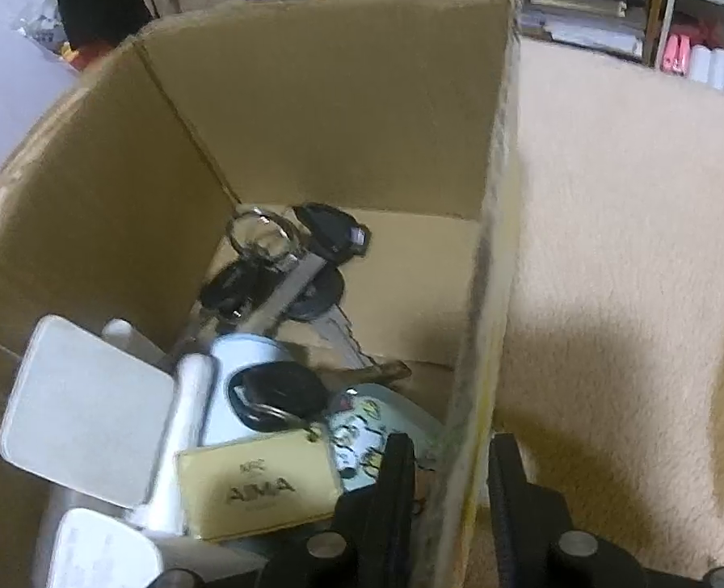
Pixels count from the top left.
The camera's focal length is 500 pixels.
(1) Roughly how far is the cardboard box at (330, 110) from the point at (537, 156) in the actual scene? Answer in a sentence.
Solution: A straight line from the cardboard box at (330, 110) to the point at (537, 156) would be 11 centimetres long.
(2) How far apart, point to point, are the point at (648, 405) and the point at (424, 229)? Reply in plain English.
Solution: Straight-line distance, the point at (648, 405) to the point at (424, 229): 12 centimetres.
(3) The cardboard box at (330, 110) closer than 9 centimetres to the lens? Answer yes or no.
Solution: No.
